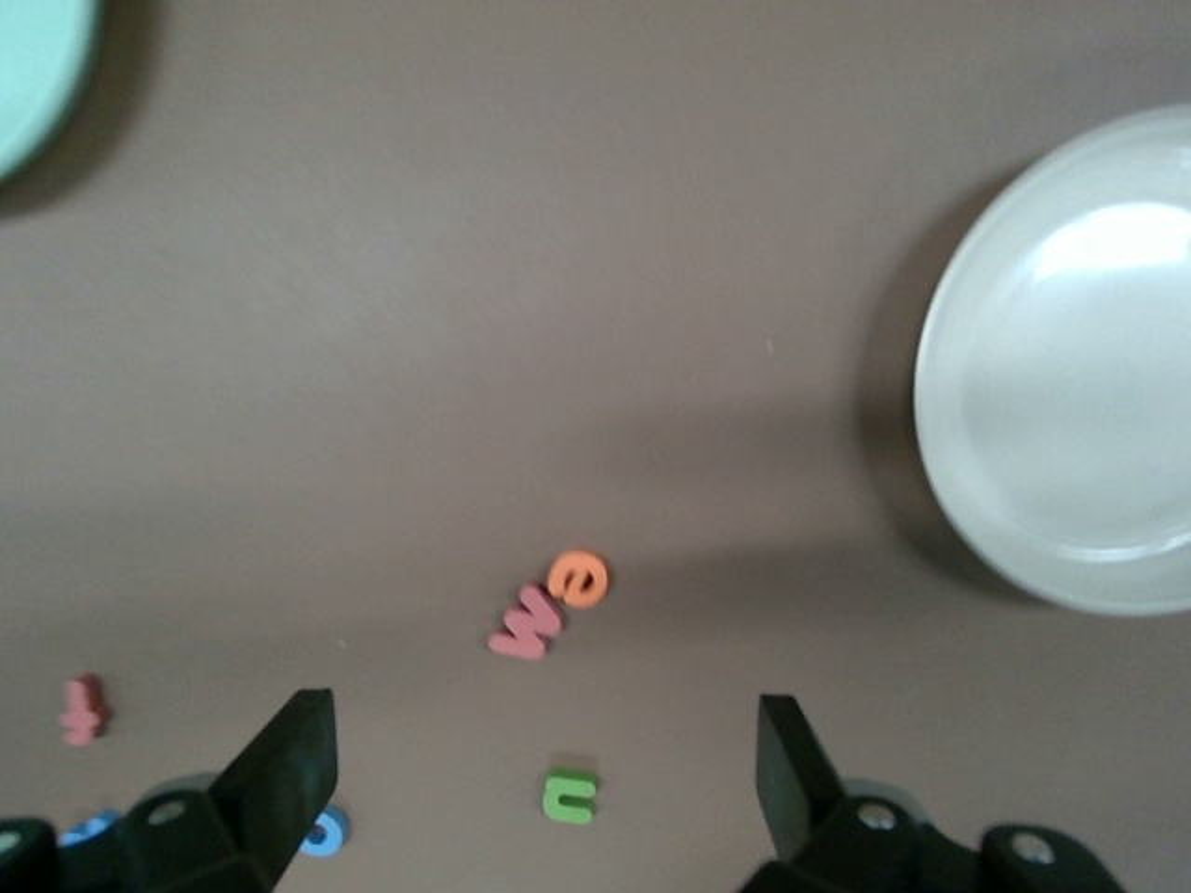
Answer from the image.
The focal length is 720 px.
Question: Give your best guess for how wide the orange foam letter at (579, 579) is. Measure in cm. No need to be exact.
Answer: 3 centimeters

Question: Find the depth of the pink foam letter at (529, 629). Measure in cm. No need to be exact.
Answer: 33 centimeters

